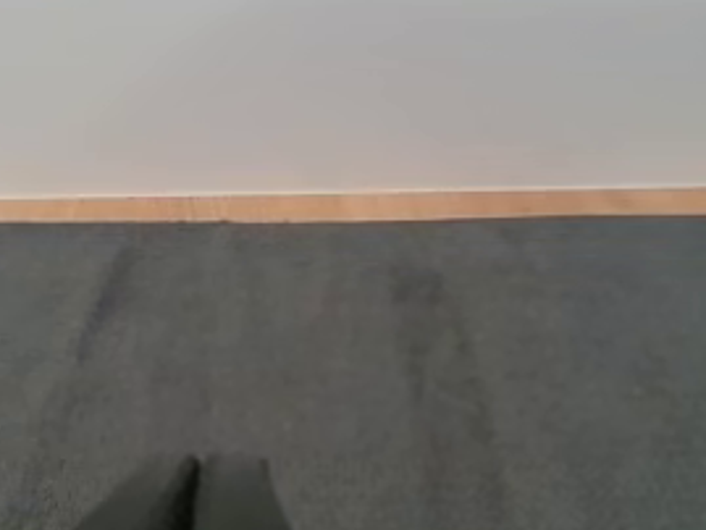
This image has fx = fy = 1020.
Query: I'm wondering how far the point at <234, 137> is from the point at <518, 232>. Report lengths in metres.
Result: Approx. 0.138m.
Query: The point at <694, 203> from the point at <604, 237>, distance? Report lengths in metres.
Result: Approx. 0.062m.
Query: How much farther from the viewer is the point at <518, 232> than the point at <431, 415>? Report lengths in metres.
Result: Approx. 0.120m.
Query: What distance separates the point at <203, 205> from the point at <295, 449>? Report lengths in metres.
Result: Approx. 0.185m.
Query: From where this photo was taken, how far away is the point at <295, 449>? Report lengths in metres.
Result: Approx. 0.328m.
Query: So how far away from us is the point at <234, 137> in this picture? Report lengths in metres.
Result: Approx. 0.479m.
